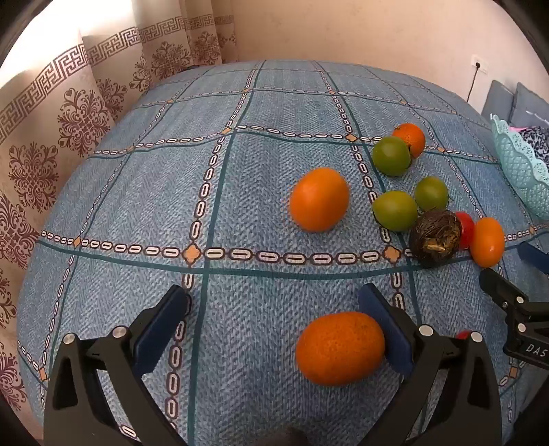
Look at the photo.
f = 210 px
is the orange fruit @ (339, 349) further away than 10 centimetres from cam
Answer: no
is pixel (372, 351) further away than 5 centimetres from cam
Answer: yes
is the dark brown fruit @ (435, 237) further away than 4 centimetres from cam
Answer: yes
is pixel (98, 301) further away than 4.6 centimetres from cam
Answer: yes
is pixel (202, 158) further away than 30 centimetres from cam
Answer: no
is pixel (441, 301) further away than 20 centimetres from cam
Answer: no
